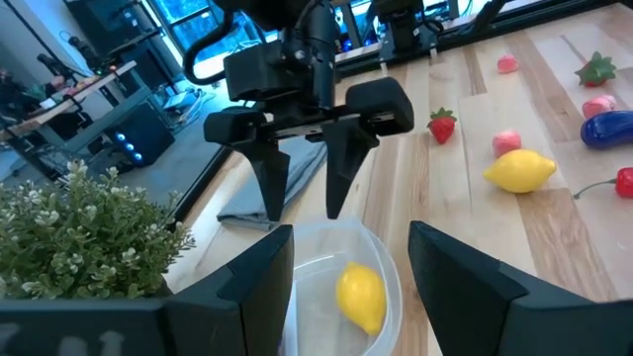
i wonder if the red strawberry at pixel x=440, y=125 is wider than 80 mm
no
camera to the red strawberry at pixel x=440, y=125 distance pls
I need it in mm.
435
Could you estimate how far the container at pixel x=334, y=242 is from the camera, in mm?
378
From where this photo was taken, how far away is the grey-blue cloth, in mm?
453
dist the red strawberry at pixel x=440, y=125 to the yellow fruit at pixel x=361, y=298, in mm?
276
